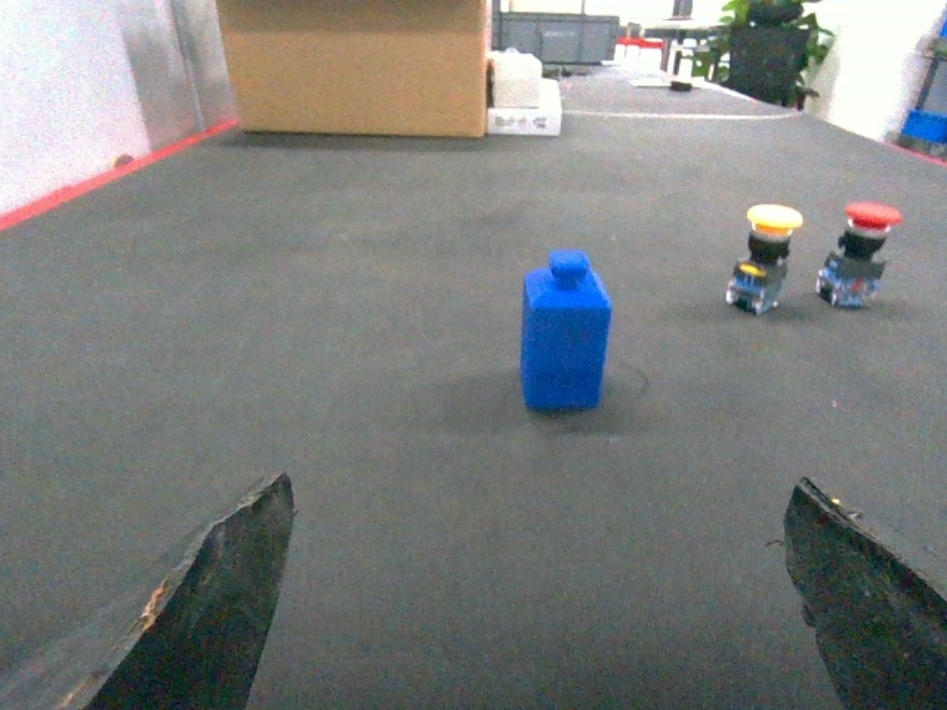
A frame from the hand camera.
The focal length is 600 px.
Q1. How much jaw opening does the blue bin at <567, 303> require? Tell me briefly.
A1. Approximately 4.8 cm.

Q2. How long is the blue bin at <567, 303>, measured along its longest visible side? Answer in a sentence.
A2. My estimate is 9.6 cm.

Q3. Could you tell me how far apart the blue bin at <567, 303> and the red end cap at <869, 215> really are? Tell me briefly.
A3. Approximately 29.4 cm.

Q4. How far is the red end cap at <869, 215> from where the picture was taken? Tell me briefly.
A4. Depth: 46.3 cm.

